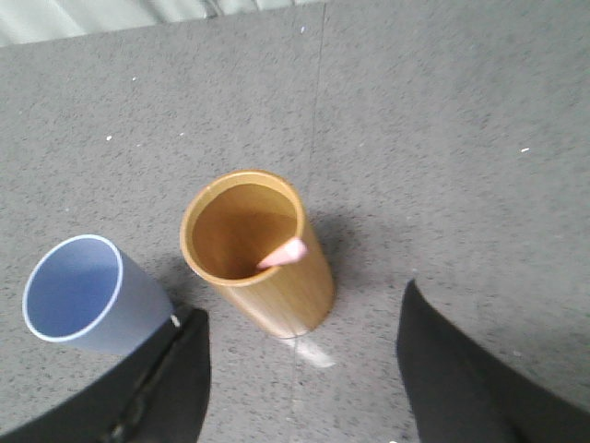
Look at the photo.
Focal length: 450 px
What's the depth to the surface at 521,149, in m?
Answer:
0.411 m
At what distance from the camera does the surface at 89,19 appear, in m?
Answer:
0.639 m
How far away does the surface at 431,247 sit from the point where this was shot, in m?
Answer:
0.386 m
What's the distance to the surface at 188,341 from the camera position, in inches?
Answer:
3.8 in
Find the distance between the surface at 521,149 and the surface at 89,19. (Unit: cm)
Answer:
57.9 cm
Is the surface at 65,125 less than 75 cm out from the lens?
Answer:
yes
